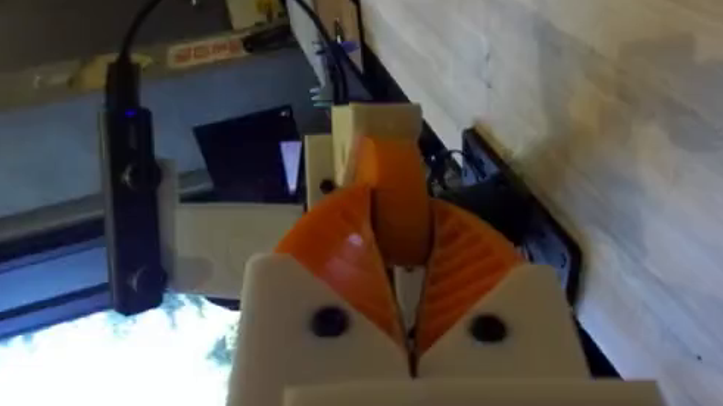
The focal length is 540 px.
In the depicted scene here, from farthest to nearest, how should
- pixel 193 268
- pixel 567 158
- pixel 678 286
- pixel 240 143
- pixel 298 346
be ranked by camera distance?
pixel 240 143 → pixel 567 158 → pixel 193 268 → pixel 678 286 → pixel 298 346

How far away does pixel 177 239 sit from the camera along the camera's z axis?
0.340 m

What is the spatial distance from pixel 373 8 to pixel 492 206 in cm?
46.1

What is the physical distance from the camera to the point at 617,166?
1.064 feet

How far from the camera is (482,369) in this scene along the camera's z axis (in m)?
0.128

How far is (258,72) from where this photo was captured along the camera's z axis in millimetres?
3085

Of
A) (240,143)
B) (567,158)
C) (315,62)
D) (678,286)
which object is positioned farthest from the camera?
(315,62)

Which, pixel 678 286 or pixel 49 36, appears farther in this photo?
pixel 49 36

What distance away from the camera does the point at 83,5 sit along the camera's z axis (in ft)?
13.886

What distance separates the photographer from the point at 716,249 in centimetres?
26.3

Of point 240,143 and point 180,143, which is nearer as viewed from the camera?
point 240,143

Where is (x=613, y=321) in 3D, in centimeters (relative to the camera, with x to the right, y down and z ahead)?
(18.0, 8.5, 37.6)

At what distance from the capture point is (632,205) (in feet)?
1.049

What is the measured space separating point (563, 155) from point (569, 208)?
42 mm

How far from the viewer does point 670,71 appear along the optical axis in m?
0.260

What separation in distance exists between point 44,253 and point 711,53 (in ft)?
10.582

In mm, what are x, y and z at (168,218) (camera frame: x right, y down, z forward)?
(-117, 9, 339)

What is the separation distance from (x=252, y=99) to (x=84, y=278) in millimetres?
1303

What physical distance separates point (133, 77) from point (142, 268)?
11.6 centimetres

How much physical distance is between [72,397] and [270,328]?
309.0cm

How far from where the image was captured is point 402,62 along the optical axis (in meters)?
0.718

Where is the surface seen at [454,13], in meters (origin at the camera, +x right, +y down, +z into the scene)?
(0.090, -0.183, 0.508)

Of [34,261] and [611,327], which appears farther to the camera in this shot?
[34,261]
